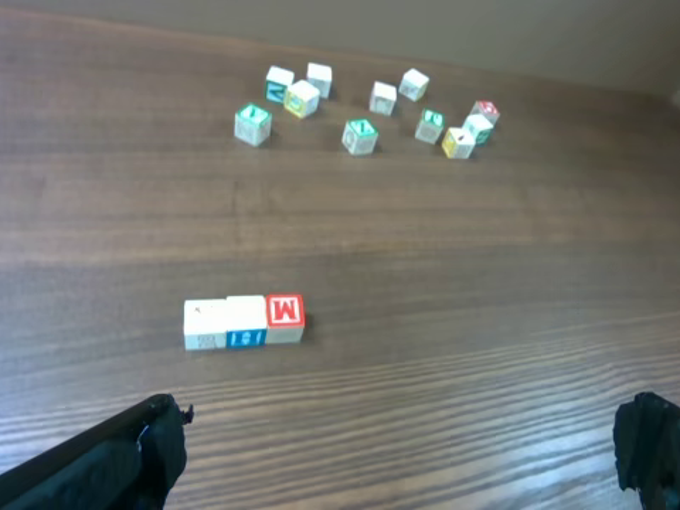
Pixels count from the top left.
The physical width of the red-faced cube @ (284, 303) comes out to 2.9 cm.
